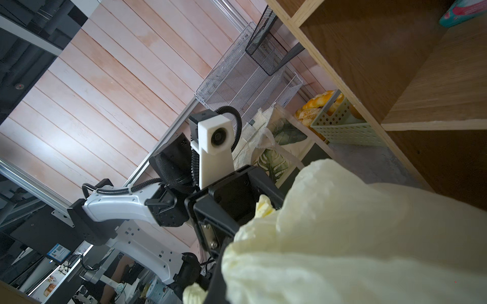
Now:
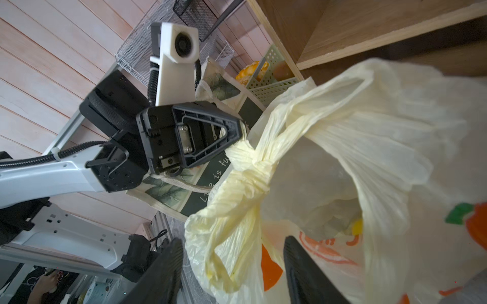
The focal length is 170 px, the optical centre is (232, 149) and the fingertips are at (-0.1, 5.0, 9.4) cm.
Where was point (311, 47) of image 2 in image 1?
[406, 104]
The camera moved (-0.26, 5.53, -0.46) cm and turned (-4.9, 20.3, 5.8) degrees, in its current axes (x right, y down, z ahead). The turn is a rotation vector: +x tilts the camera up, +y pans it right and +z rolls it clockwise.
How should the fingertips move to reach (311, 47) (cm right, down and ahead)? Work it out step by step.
Match in image 1: (406, 104)
Lens distortion: small, but non-square pixels can throw off triangulation
Depth by eye ≈ 23.8 cm
Right of the camera ≈ 11.2 cm
Down from the camera ≈ -13.4 cm
From the fingertips = (right, down, depth) - fingertips = (11.2, -13.4, 23.8) - (-0.1, 5.0, 9.4) = (11.3, -18.4, 14.4) cm
Between the fingers? no
